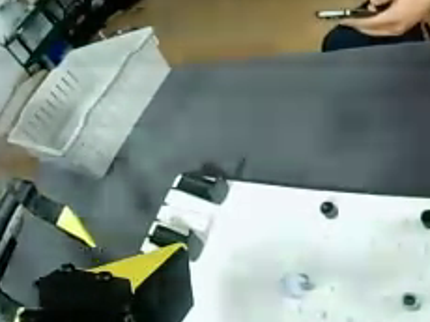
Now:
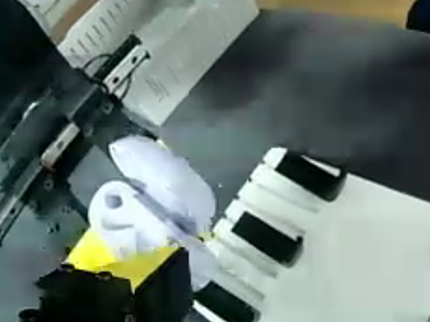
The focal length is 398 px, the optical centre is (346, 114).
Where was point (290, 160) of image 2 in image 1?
[188, 179]
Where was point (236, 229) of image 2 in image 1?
[155, 237]
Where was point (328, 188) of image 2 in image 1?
[217, 191]
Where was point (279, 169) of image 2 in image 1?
[182, 189]
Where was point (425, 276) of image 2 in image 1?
[298, 245]
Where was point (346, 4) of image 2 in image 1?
[279, 51]
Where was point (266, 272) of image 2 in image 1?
hidden
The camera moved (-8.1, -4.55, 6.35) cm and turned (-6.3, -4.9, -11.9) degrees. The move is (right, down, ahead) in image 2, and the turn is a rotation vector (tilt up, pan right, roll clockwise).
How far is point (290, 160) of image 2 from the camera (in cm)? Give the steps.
In image 1: (188, 179)
Lens distortion: too large to triangulate
Depth by eye ≈ 31.2 cm
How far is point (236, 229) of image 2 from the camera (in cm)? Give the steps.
In image 1: (155, 237)
Lens distortion: too large to triangulate
Depth by eye ≈ 28.4 cm
